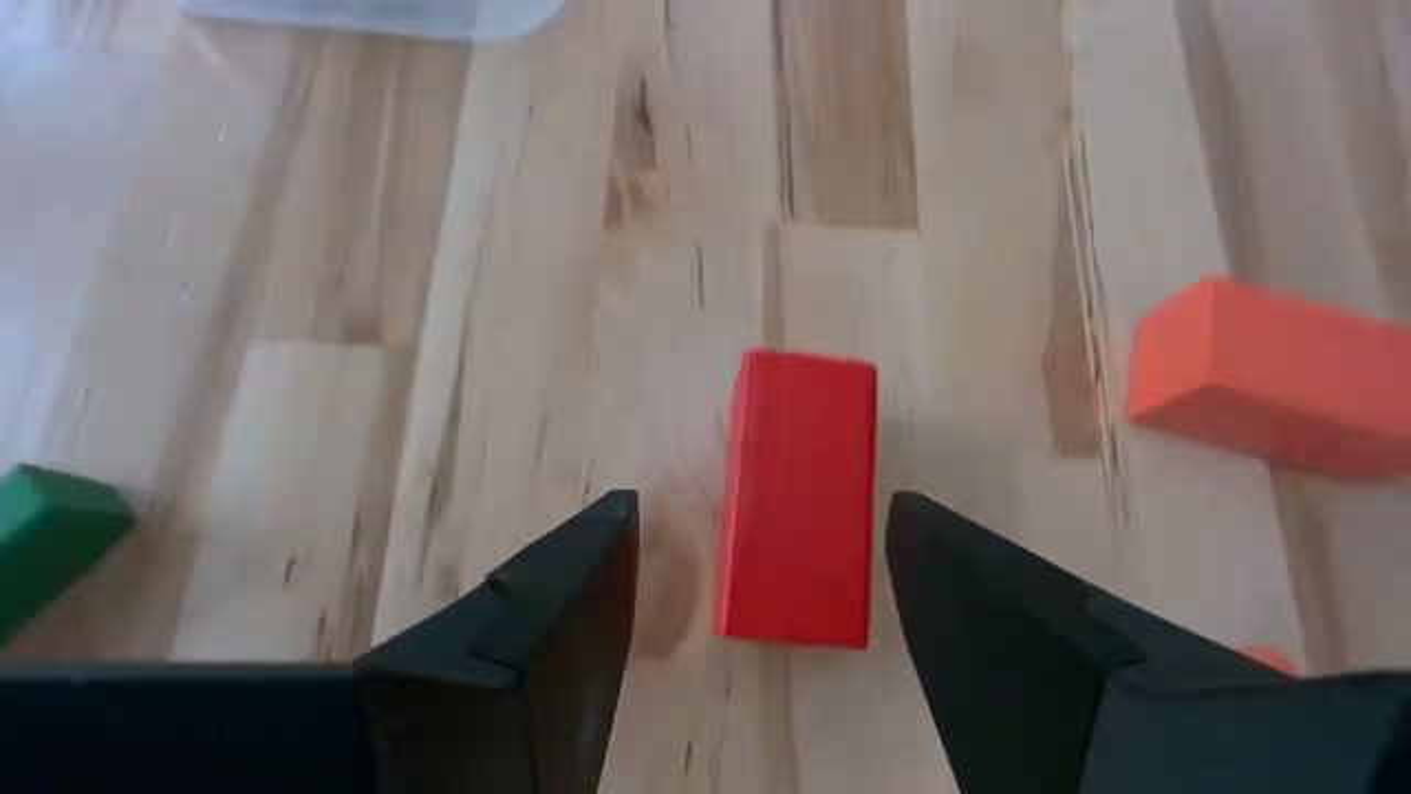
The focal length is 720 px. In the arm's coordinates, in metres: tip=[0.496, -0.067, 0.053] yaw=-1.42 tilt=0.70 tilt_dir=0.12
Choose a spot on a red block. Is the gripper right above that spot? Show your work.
Red block: pixel (796, 526)
Where the gripper would land: (758, 557)
Offset right in the picture ≈ 0.008 m
Offset up in the picture ≈ 0.006 m
Picture right, in the arm's axes = (cos(yaw), sin(yaw)) = (cos(-1.42), sin(-1.42)) = (0.150, -0.989)
Picture up, in the arm's axes = (-sin(yaw), cos(yaw)) = (0.989, 0.150)
Move = offset right · picture right + offset up · picture up = 0.008 · (0.150, -0.989) + 0.006 · (0.989, 0.150) = (0.007, -0.007) m
New position = tip + move = (0.496, -0.067) + (0.007, -0.007) = (0.503, -0.074) m
Length of the move = √(0.007² + (-0.007)²) = 0.010 m
Lined up (within 0.02 m)? 0.010 < 0.02, so yes
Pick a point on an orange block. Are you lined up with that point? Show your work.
Orange block: pixel (1279, 409)
Where the gripper would land: (758, 557)
Offset right in the picture ≈ 0.117 m
Offset up in the picture ≈ 0.033 m
Picture right, in the arm's axes = (cos(yaw), sin(yaw)) = (cos(-1.42), sin(-1.42)) = (0.150, -0.989)
Picture up, in the arm's axes = (-sin(yaw), cos(yaw)) = (0.989, 0.150)
Move = offset right · picture right + offset up · picture up = 0.117 · (0.150, -0.989) + 0.033 · (0.989, 0.150) = (0.050, -0.111) m
New position = tip + move = (0.496, -0.067) + (0.050, -0.111) = (0.546, -0.178) m
Length of the move = √(0.050² + (-0.111)²) = 0.122 m
Lined up (within 0.02 m)? 0.122 ≥ 0.02, so no
